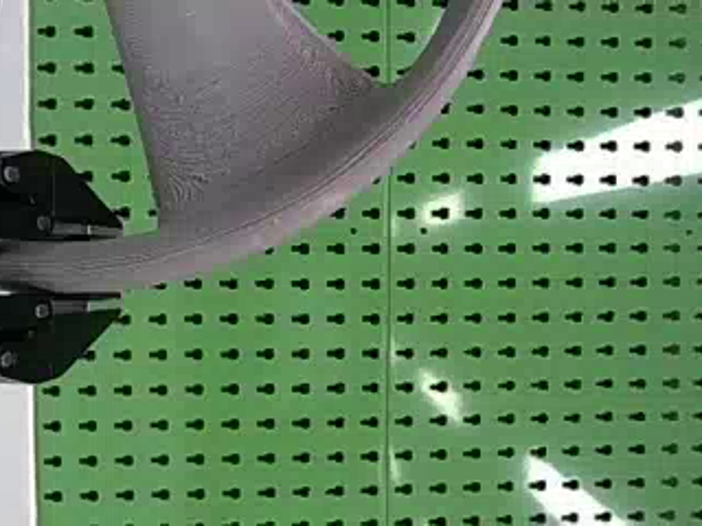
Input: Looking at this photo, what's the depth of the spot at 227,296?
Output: Maybe 65.6cm.
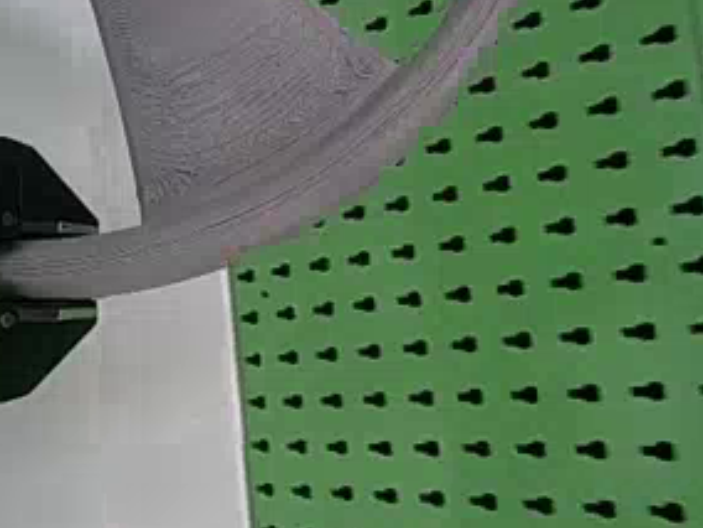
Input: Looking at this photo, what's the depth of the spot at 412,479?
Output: Maybe 54.9cm.
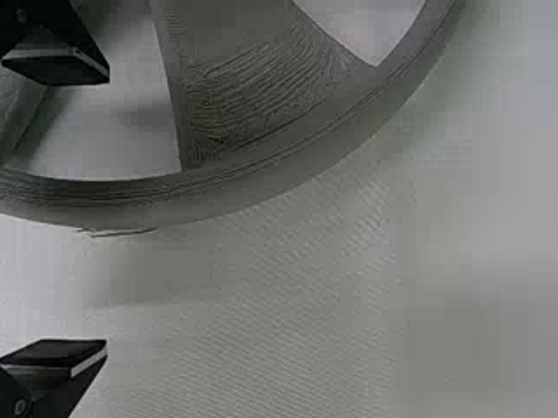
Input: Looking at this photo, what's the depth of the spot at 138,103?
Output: Maybe 17.7cm.
